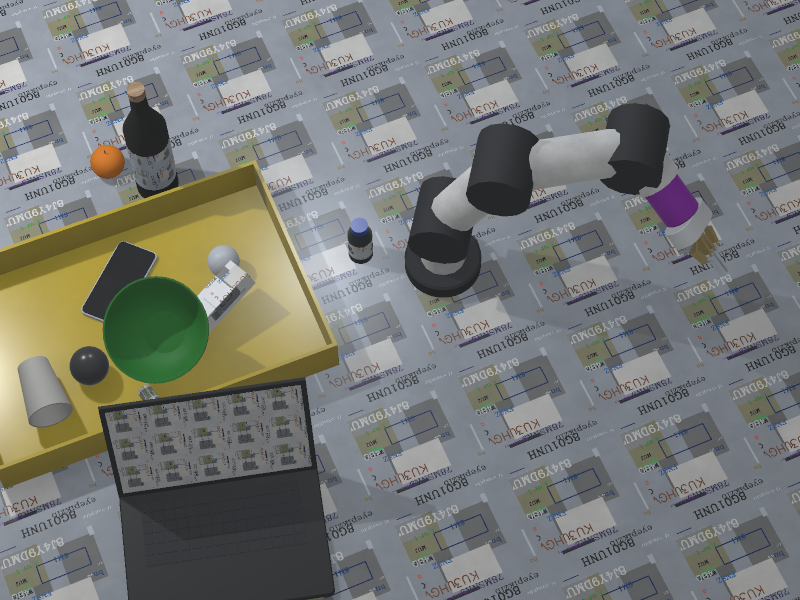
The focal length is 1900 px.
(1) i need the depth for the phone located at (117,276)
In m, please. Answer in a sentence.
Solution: That's 3.34 meters.
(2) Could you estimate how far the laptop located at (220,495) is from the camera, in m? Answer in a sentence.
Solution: It's roughly 3.14 meters from the lens.
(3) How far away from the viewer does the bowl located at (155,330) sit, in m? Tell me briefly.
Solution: Maybe 3.23 meters.
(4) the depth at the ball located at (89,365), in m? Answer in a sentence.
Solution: Its depth is about 3.20 meters.
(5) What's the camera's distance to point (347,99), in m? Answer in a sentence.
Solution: It's roughly 3.52 meters from the lens.
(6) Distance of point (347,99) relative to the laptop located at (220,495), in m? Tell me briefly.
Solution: About 0.82 meters, straight-line.
